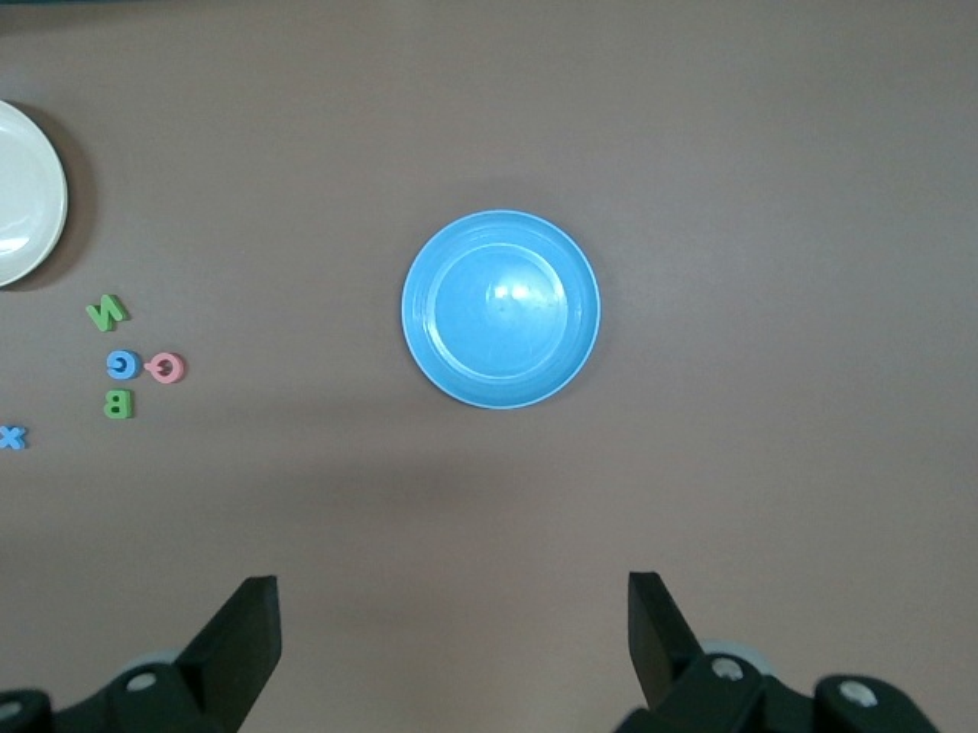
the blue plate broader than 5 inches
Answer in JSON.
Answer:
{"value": true}
